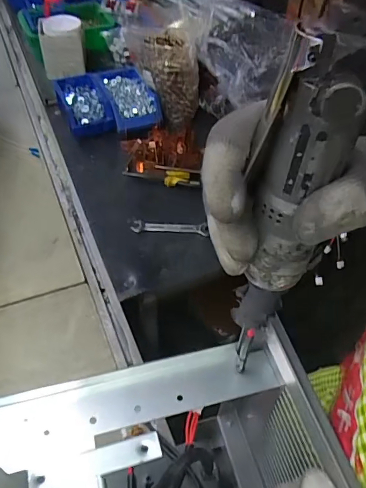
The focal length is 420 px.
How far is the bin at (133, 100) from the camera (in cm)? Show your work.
Edge pixels: (122, 68), (144, 130)
Real size across the line of sight ≈ 16.1 cm
Size in the image = √((144 − 122)² + (130 − 68)²) = 66 px
Depth = focal length × real size / size in the image = 420 × 16.1 / 66 = 102.5 cm
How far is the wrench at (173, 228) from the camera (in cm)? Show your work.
Edge pixels: (129, 226), (207, 229)
Real size across the line of sight ≈ 15.3 cm
Size in the image = √((207 − 129)² + (229 − 226)²) = 78 px
Depth = focal length × real size / size in the image = 420 × 15.3 / 78 = 82.4 cm
